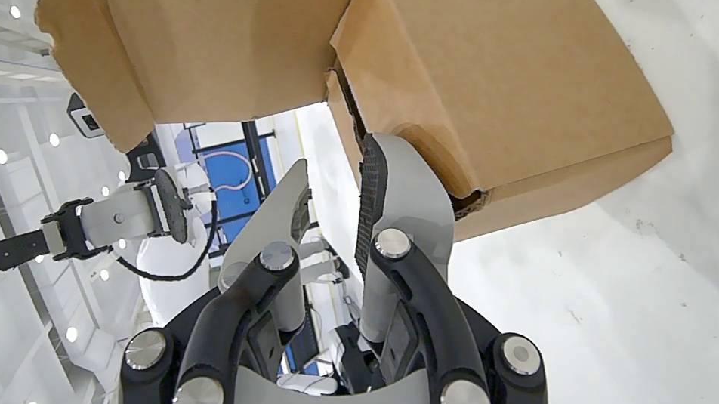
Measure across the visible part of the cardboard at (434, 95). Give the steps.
True size ≈ 18.6 cm
Endpoints: (85, 100), (653, 93)
Size in pixels = √((653 - 85)² + (100 - 93)²) = 568 px
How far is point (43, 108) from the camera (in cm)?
435.9
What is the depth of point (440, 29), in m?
0.104
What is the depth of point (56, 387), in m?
3.797
